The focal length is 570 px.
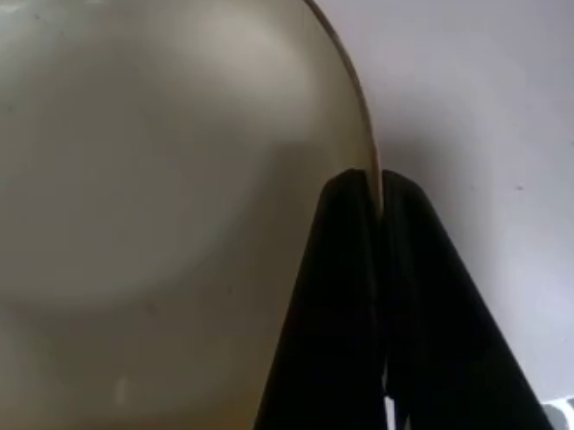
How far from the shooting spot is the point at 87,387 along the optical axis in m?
0.188

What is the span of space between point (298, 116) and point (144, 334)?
8.8cm

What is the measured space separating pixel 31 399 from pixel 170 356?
0.148 ft

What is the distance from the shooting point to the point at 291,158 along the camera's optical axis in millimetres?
178

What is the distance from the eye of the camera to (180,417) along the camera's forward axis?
18.2 centimetres

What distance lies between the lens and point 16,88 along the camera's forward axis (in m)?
0.188

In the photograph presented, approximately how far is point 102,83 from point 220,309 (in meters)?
0.084

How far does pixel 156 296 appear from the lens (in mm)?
192

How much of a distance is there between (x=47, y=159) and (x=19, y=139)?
11mm

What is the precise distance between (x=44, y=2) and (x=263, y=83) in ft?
0.236

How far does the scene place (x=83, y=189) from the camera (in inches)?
7.57

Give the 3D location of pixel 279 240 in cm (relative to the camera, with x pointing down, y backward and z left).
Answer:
(0.8, -18.4, 0.2)

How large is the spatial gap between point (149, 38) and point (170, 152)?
37mm

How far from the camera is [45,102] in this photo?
18.9cm

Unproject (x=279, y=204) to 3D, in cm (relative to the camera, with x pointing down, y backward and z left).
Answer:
(-0.4, -18.2, 0.2)

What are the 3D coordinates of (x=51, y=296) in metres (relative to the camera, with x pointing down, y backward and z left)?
(0.027, -0.194, 0.078)

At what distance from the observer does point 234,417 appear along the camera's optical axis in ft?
0.580

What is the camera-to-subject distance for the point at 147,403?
0.607 ft
